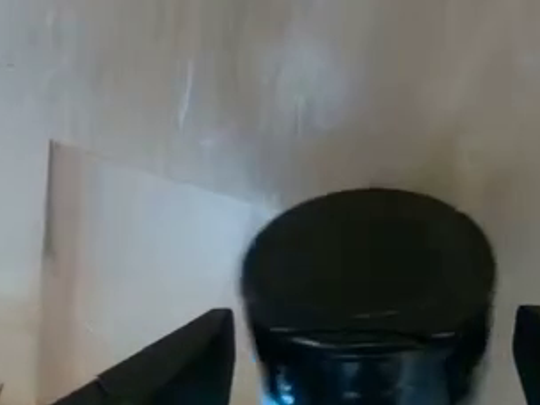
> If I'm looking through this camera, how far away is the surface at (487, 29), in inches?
Estimated at 3.9 inches.
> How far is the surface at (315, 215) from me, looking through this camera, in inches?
The surface at (315, 215) sits about 4.5 inches away.
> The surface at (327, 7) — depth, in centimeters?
Close to 10.0 centimeters.
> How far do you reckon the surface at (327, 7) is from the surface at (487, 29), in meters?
Roughly 0.028 meters.
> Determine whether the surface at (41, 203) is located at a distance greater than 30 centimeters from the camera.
no
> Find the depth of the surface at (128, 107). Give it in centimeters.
11.6 centimeters, roughly.
